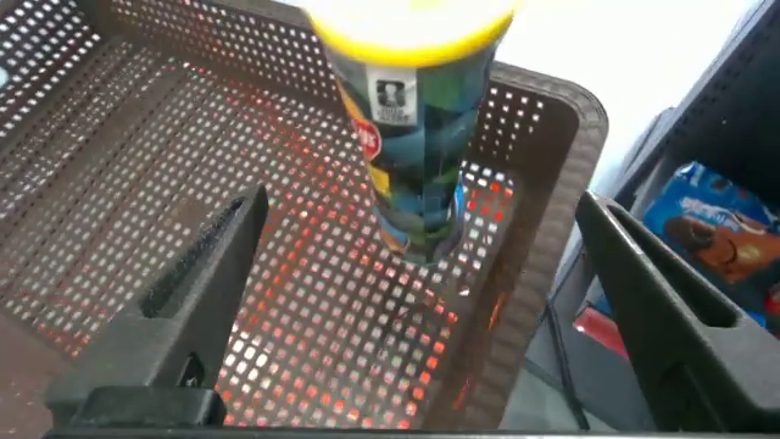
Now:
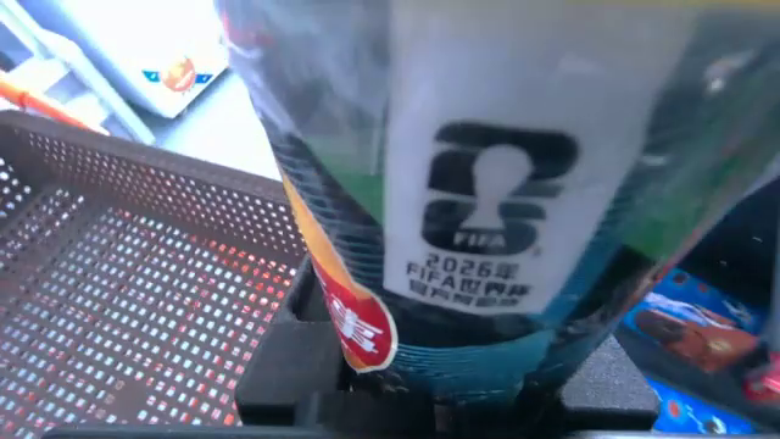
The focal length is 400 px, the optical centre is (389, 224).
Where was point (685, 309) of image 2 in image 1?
[719, 214]
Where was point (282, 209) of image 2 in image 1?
hidden
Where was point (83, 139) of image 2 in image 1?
out of view
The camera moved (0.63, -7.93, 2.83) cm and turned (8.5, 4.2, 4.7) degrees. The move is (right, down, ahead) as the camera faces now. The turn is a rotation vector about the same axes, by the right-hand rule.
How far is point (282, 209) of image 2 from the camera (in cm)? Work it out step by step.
Match in image 1: hidden, so can't triangulate
Depth by eye ≈ 30.6 cm
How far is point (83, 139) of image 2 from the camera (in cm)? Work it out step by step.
Match in image 1: out of view, so can't triangulate
Depth by eye ≈ 35.5 cm
